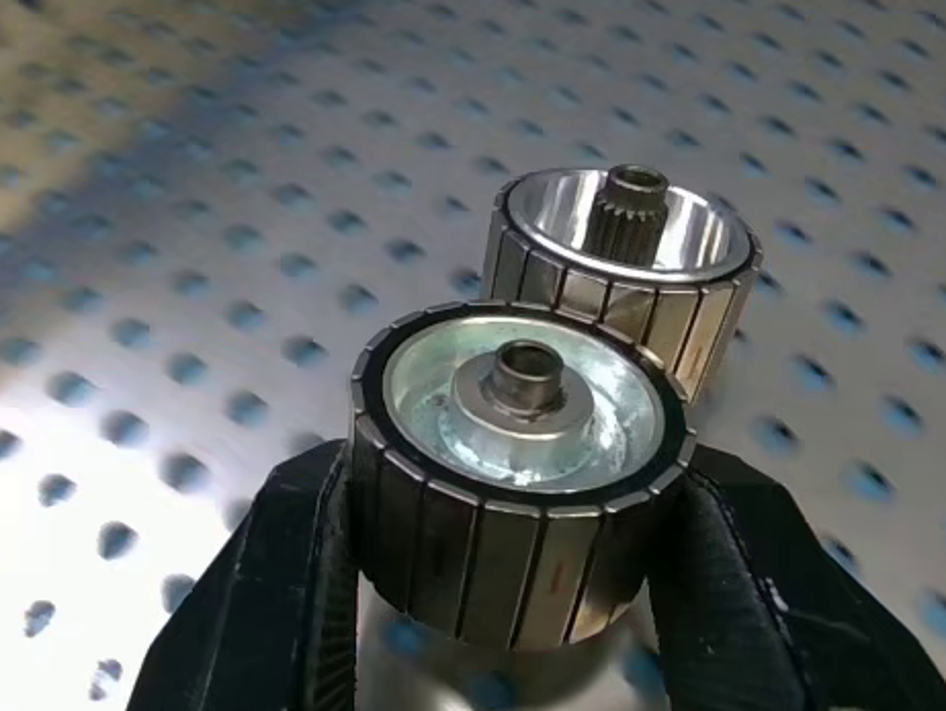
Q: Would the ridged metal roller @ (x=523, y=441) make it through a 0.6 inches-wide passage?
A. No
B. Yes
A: A
